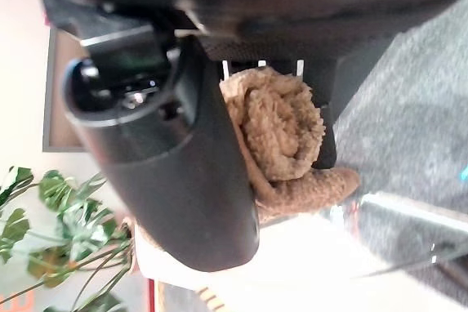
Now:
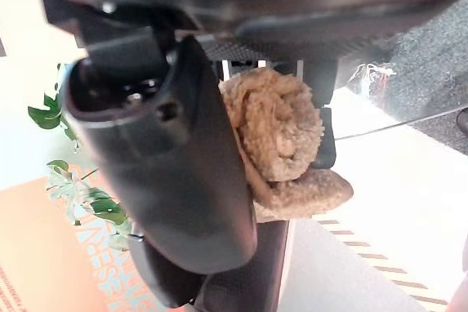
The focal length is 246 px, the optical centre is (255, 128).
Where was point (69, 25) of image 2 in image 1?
on the gripper
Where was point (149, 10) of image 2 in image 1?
on the gripper
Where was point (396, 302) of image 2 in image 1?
out of view
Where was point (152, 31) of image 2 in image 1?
on the gripper
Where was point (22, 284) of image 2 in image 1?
out of view
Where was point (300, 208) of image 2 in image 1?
moved
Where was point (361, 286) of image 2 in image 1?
out of view
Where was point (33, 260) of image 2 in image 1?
out of view
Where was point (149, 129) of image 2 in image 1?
on the gripper
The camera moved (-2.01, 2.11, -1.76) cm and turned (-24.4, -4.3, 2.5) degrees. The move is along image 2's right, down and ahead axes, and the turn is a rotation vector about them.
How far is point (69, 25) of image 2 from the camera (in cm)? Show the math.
In image 1: it moves with the camera, so can't triangulate
Depth by eye ≈ 5.1 cm
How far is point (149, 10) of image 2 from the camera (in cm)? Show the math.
In image 1: it moves with the camera, so can't triangulate
Depth by eye ≈ 5.2 cm
